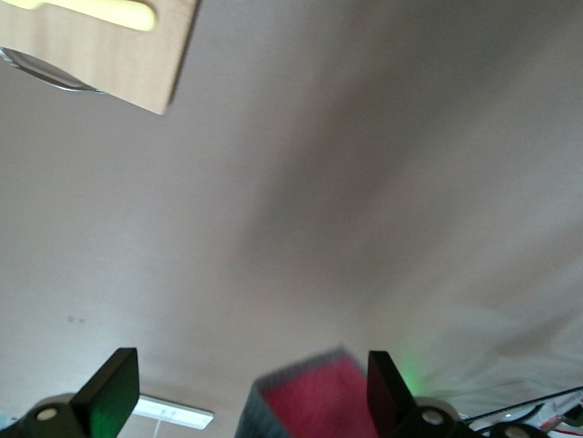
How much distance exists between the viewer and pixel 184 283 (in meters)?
0.60

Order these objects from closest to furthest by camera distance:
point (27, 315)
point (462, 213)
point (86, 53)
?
point (86, 53), point (462, 213), point (27, 315)

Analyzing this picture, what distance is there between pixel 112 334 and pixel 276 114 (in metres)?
0.56

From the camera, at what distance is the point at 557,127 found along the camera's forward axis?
1.261 feet

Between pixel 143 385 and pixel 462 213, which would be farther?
pixel 143 385

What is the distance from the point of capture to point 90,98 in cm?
39.6

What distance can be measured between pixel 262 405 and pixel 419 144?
0.32m

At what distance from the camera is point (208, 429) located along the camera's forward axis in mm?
1034

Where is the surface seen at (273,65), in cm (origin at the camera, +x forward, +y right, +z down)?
(36.2, -1.7, -14.4)

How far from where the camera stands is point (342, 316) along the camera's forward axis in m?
0.63

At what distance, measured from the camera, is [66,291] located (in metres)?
0.64

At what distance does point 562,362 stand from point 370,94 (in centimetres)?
61.4

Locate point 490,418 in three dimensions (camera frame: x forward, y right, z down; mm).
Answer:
(851, 431, 431)

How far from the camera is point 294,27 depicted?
0.34m

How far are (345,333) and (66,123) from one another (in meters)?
0.51

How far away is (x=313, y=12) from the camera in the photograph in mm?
329

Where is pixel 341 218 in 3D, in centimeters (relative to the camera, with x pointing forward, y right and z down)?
(48.5, 6.1, -0.1)

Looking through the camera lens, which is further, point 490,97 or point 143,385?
point 143,385

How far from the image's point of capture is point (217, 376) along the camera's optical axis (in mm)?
815

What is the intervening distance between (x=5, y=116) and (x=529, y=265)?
660 mm

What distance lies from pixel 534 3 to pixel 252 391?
357 millimetres

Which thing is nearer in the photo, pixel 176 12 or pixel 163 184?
pixel 176 12

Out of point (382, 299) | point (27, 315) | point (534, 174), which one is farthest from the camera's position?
point (27, 315)
